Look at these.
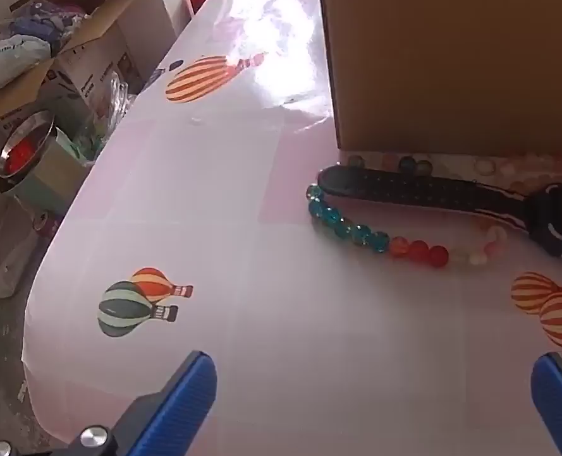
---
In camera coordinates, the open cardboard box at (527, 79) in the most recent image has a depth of 14.3 cm.
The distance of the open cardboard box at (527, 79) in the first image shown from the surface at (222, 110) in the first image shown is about 19.2 cm.
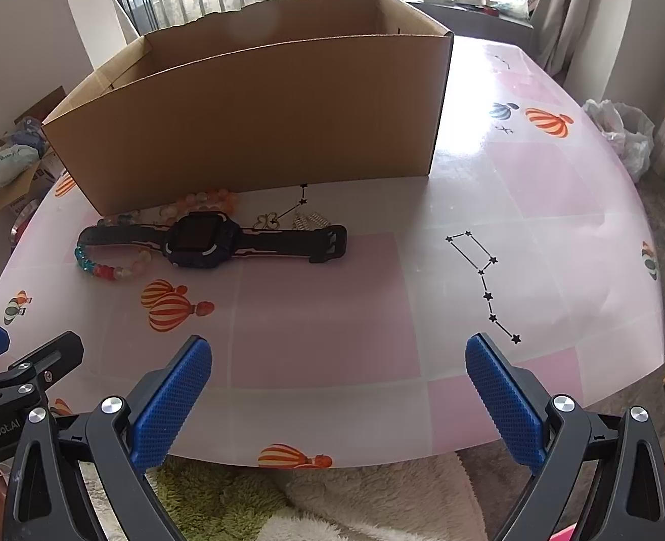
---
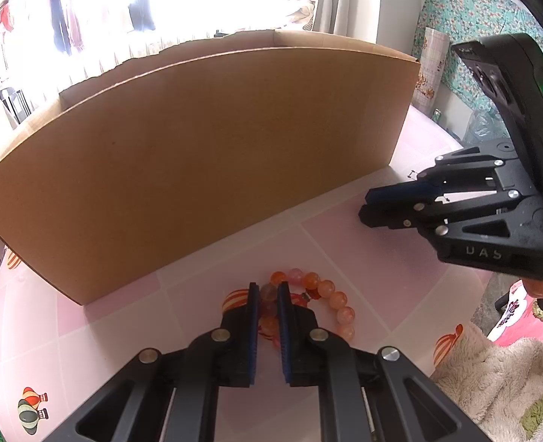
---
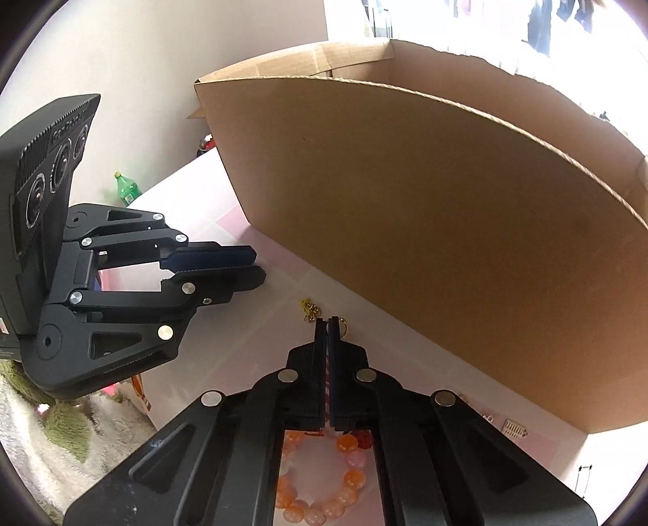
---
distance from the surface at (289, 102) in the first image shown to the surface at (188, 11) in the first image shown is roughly 102.4 cm
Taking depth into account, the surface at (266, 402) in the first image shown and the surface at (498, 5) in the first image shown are 18.7 cm apart.
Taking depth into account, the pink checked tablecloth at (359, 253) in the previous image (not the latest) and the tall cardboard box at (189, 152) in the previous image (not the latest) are 11.3 cm apart.
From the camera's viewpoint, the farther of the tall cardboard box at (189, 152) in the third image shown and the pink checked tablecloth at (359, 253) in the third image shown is the pink checked tablecloth.
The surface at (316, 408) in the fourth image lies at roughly 6.7 cm from the camera.
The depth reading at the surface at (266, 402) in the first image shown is 15.1 cm.
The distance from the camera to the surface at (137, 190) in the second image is 21.2 cm.
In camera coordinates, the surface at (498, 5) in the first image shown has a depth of 11.7 cm.
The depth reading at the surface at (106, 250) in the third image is 9.5 cm.
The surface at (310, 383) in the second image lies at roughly 15.2 cm from the camera.
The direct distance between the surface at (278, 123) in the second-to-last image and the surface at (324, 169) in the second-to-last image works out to 5.8 cm.
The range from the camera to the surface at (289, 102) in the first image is 25.1 cm.
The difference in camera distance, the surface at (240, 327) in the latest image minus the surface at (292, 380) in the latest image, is 6.4 cm.
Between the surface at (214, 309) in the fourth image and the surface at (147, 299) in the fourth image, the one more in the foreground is the surface at (147, 299) in the fourth image.
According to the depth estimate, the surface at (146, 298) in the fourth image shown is 7.9 cm from the camera.
